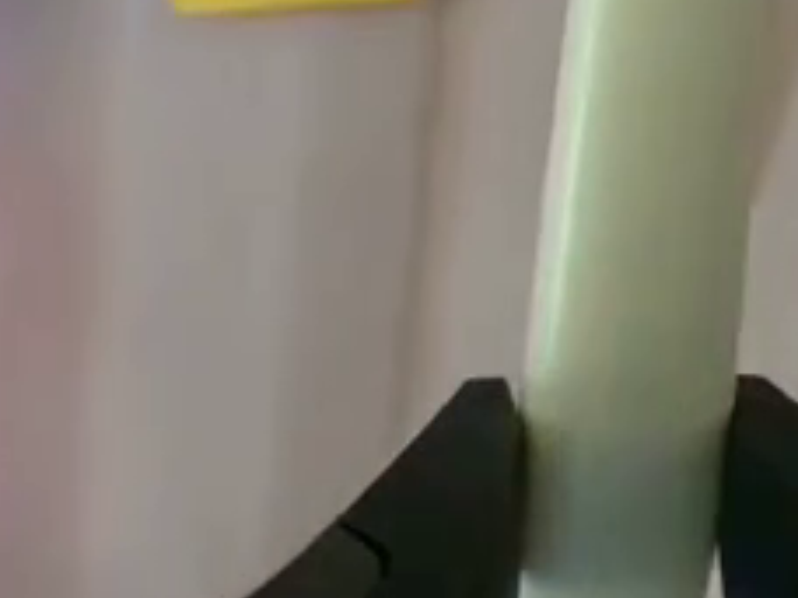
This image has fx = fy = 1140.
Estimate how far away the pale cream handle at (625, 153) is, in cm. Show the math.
True size ≈ 1.7 cm
Edges: (555, 147), (750, 164)
Size in the image = sqrt((750 - 555)^2 + (164 - 147)^2) = 196 px
Distance from the camera = focal length * true size / size in the image = 1140 * 1.7 / 196 = 9.9 cm
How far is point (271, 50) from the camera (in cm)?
27.5
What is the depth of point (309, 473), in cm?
29.9
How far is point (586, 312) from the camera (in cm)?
9.5
